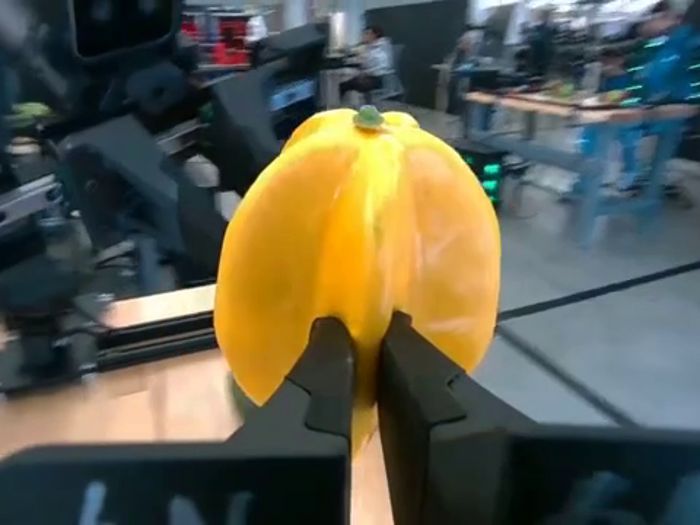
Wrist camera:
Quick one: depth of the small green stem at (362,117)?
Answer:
10.8 cm
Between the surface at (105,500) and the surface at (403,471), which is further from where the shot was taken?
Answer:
The surface at (403,471)
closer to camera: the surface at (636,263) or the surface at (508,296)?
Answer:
The surface at (508,296)
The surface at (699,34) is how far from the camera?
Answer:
347.3 cm
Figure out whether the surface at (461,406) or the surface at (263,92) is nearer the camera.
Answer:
The surface at (461,406)
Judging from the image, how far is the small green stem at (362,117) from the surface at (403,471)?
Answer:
7.4 cm
